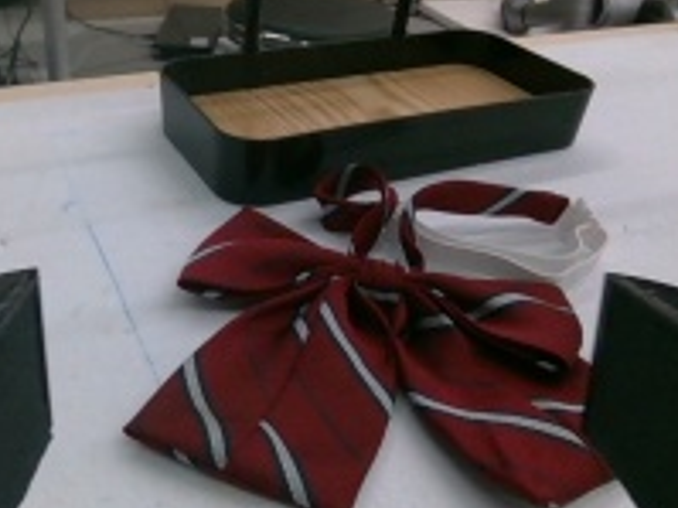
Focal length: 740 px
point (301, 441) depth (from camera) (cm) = 19.7
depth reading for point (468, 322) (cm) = 23.5
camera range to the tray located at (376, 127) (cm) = 31.5
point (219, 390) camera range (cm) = 20.7
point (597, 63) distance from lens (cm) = 50.8
